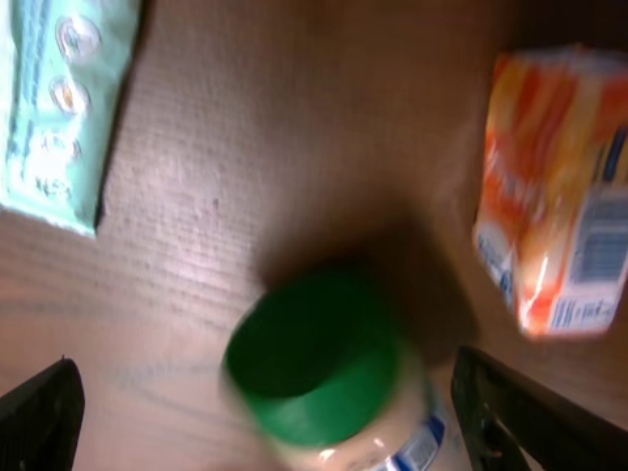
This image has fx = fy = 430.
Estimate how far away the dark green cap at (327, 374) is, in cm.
13.8
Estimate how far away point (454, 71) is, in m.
0.14
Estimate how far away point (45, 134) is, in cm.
14.1
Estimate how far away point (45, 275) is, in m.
0.20
